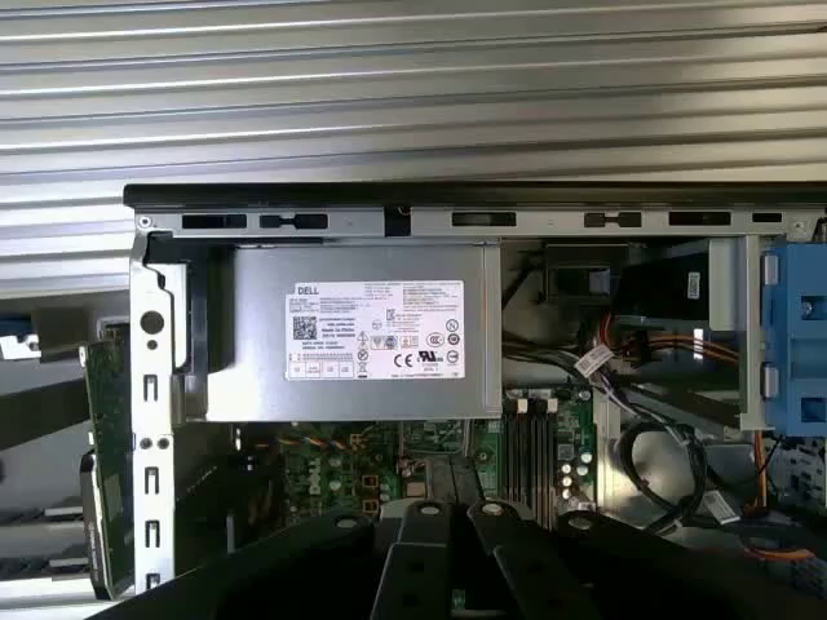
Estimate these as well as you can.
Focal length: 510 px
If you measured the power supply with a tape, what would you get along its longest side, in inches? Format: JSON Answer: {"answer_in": 4.6}
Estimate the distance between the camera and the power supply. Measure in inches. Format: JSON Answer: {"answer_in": 8.8}
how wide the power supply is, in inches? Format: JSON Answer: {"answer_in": 3.0}
